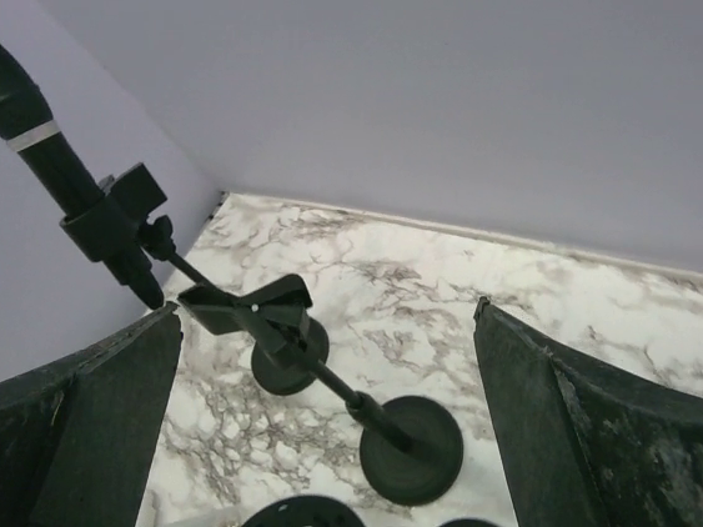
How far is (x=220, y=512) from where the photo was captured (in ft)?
1.84

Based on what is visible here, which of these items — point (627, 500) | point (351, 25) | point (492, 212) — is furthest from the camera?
point (492, 212)

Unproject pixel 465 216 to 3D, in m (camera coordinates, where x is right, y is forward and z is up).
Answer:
(0.147, 0.636, 0.061)

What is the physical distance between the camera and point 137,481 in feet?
0.39

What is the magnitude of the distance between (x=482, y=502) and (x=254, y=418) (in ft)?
0.95

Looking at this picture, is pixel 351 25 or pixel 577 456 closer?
pixel 577 456

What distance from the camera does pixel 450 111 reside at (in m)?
0.49

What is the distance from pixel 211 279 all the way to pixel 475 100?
512 millimetres

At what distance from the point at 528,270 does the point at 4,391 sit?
0.56 metres

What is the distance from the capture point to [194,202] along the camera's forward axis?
35.69 inches

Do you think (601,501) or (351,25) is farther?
(351,25)

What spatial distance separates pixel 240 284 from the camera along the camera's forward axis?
76.3cm

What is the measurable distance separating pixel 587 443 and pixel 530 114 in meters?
0.42

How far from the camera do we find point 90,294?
2.562 ft

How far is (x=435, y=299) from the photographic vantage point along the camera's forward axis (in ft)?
1.99

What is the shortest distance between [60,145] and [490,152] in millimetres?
396

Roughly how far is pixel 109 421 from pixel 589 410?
9.5 centimetres

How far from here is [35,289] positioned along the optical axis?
0.71 metres

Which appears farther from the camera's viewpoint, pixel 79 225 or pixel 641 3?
pixel 79 225

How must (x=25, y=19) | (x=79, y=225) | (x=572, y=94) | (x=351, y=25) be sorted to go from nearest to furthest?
(x=79, y=225)
(x=572, y=94)
(x=351, y=25)
(x=25, y=19)

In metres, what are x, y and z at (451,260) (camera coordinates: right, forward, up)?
(0.127, 0.628, 0.004)

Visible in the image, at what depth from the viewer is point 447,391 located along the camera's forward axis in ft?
1.76

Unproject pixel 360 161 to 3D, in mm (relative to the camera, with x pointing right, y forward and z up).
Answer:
(12, 643, 134)
